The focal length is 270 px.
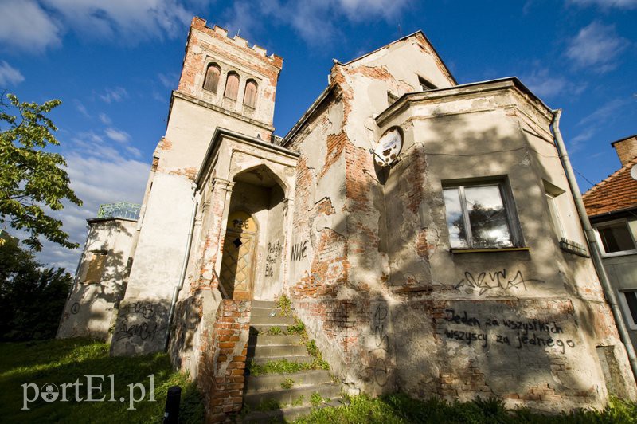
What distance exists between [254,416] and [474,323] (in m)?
3.83

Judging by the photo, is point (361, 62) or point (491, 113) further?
point (361, 62)

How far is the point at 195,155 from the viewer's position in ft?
34.1

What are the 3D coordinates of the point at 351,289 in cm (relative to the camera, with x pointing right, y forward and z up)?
(68, 559, -160)

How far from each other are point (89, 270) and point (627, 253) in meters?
20.8

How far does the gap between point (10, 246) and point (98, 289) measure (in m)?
7.88

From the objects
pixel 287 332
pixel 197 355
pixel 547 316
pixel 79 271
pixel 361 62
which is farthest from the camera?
pixel 79 271

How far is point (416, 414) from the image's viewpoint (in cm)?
430

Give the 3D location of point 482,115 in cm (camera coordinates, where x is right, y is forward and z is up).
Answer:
(357, 591, 211)

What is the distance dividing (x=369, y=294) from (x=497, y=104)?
4.96m

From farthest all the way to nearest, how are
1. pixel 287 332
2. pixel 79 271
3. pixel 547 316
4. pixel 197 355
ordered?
1. pixel 79 271
2. pixel 287 332
3. pixel 197 355
4. pixel 547 316

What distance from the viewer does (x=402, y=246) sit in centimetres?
589

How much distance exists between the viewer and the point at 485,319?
15.2ft

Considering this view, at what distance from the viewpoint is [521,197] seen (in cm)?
520

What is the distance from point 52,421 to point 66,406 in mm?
601

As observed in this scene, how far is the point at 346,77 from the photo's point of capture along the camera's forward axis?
7355 millimetres

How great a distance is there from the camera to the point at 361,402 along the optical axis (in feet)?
15.4

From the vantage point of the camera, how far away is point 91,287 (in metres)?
11.7

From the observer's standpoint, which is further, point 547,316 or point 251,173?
point 251,173

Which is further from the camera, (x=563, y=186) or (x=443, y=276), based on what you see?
(x=563, y=186)

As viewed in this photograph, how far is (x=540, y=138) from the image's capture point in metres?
6.12

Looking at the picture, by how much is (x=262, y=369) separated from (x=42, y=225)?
9.00 meters

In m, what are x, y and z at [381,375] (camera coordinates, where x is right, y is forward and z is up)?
(1.21, 5.16, -3.12)
